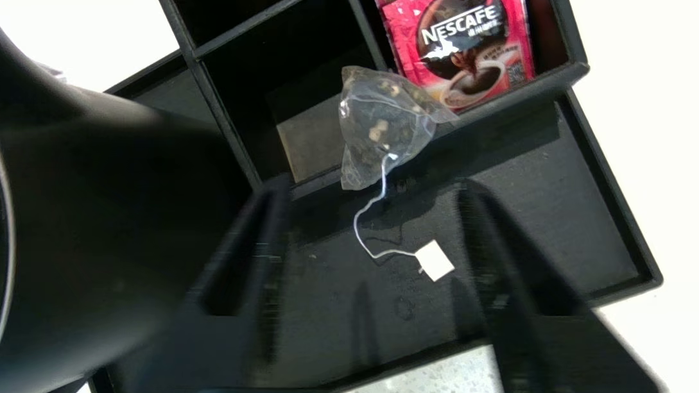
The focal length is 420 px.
[INFO] point (316, 154) distance from viewpoint: 26.5 centimetres
[INFO] point (42, 363) distance from lens: 12.7 centimetres
[INFO] point (535, 144) to point (402, 259) straight line: 10.3 centimetres
[INFO] point (535, 144) depth from viewpoint: 24.5 centimetres
[INFO] farther of point (594, 11) and point (238, 41): point (594, 11)
[INFO] Euclidean point (42, 363)–point (238, 41): 15.4 centimetres
[INFO] point (612, 145) range from camera: 24.3 centimetres
